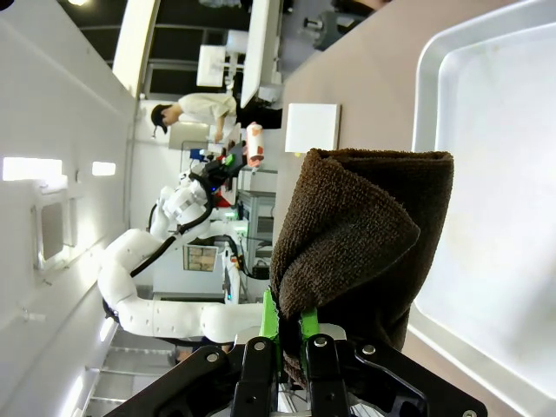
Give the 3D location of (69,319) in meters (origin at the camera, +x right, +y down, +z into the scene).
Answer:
(-2.144, 1.079, 2.633)

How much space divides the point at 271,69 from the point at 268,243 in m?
1.292

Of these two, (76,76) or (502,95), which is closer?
(502,95)

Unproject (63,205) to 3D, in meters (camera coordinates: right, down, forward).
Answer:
(-2.145, -0.086, 2.675)

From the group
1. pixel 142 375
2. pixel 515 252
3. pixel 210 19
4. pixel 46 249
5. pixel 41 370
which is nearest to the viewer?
pixel 515 252

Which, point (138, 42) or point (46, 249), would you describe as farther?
point (138, 42)

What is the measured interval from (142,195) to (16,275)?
3.464m

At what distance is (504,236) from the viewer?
25.2 centimetres

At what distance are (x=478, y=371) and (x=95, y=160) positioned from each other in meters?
4.196

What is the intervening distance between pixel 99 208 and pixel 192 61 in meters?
3.139

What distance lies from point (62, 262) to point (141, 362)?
1.862 m

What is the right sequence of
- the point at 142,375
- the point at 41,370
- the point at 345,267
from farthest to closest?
1. the point at 142,375
2. the point at 41,370
3. the point at 345,267

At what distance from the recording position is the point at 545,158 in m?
0.204

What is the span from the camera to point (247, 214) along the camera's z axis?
2.524m

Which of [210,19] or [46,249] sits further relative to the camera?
[210,19]

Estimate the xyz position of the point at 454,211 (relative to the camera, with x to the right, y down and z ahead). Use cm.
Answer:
(20.0, -0.3, 32.2)

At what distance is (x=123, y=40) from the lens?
170.73 inches

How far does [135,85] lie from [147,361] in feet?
14.063

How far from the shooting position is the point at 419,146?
0.358 metres

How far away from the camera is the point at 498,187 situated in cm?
26.1

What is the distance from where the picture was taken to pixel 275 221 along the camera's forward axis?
3.654 ft

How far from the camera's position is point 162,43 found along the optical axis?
4888 millimetres

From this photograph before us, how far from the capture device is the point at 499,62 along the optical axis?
24.3cm
